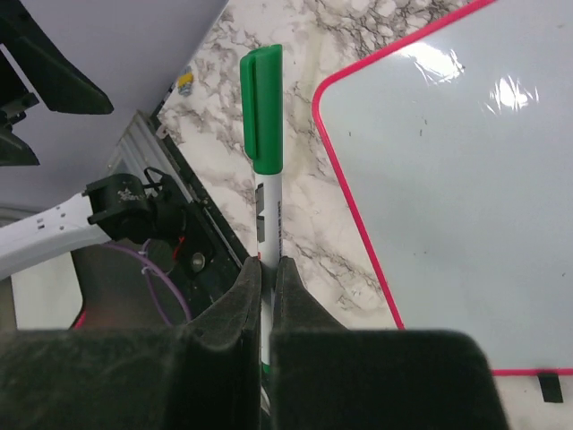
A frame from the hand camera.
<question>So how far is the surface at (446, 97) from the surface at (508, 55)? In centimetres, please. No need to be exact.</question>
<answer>~4 cm</answer>
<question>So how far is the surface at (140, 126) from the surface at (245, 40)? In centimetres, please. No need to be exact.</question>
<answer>~29 cm</answer>
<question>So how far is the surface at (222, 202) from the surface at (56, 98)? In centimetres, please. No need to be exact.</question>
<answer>~31 cm</answer>
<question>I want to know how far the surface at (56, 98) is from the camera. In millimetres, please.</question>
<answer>It's roughly 255 mm from the lens.</answer>
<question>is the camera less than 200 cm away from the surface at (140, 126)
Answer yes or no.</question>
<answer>Yes</answer>
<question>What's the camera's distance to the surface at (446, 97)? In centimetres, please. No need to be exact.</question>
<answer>About 24 cm from the camera.</answer>
